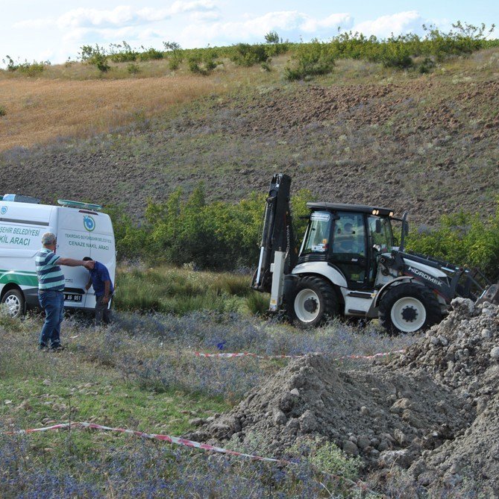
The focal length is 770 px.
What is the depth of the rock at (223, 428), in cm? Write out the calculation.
Endpoints: (208, 427), (242, 427)
Real size ≈ 27.3 cm
Apparent size = 242 - 208 = 34 px
Depth = focal length · real size / apparent size = 770 · 27.3 / 34 = 618.3 cm
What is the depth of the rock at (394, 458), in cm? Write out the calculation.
Endpoints: (378, 458), (411, 459)
Real size ≈ 24.8 cm
Apparent size = √((411 - 378)² + (459 - 458)²) = 33 px
Depth = focal length · real size / apparent size = 770 · 24.8 / 33 = 578.7 cm
